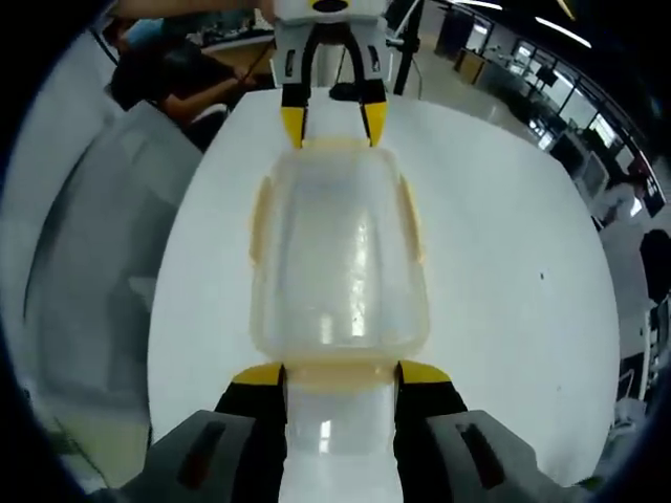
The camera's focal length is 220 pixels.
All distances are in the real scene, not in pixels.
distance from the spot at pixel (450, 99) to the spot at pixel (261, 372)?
around 3.290 m
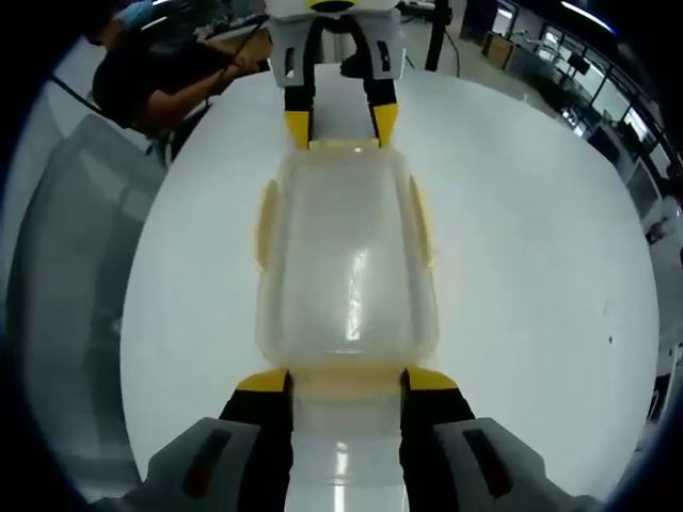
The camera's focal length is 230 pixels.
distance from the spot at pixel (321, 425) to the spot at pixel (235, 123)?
around 0.341 m
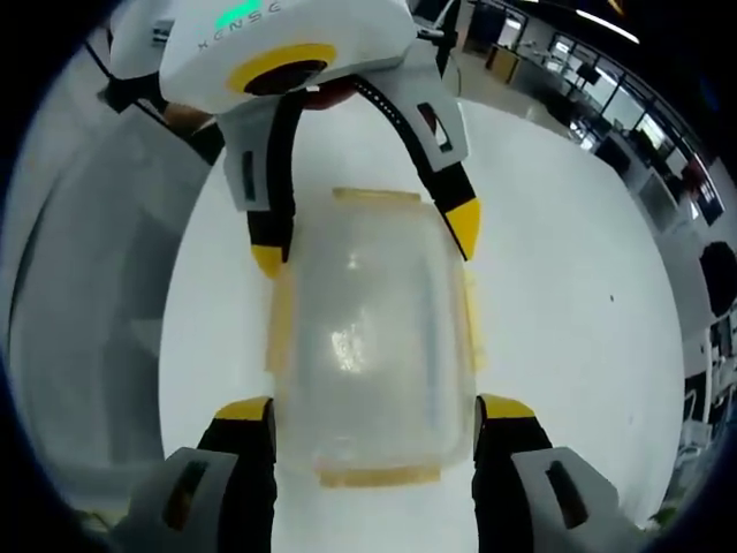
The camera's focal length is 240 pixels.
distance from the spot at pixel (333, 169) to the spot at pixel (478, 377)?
around 0.271 m
